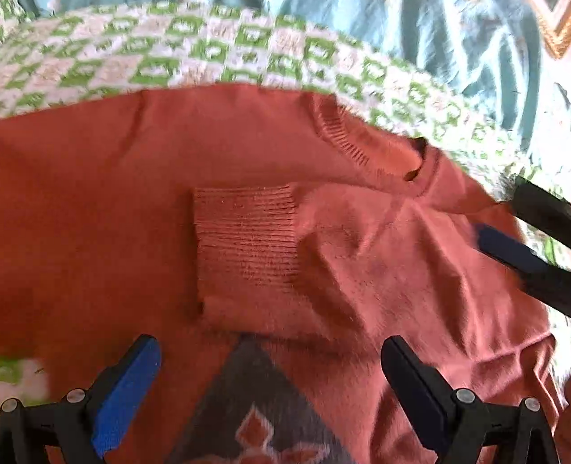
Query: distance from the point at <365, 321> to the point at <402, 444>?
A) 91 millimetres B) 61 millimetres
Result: A
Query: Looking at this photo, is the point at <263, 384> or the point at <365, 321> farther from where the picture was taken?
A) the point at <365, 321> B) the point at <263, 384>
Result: A
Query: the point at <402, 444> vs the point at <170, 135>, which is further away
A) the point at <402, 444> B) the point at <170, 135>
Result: B
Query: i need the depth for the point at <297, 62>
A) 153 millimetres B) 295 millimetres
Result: B
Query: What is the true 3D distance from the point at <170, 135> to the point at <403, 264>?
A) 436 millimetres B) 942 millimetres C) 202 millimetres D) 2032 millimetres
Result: C
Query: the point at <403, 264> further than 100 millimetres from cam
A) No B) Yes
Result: B
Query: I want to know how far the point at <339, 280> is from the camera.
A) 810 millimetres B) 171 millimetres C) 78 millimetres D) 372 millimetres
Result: B
